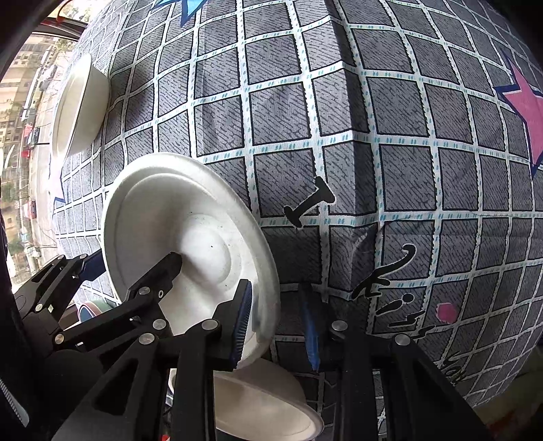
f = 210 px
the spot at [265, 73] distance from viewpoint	12.5 centimetres
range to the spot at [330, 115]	12.1 centimetres
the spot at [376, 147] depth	12.1 centimetres
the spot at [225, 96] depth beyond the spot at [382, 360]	8.1 centimetres
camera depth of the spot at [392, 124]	11.4 centimetres
